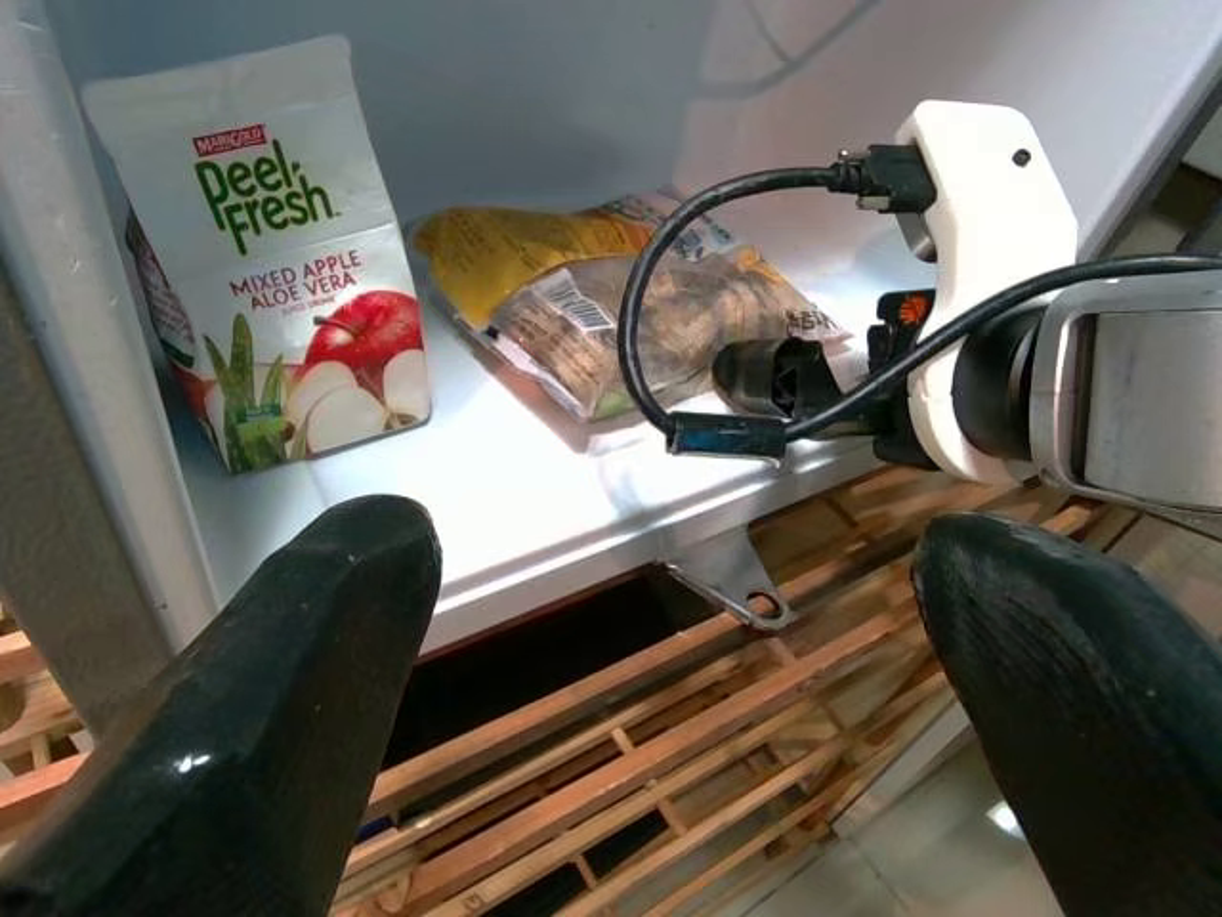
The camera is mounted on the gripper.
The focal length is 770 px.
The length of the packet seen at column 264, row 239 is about 0.113 metres.
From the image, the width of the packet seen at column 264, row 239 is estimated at 0.071 metres.
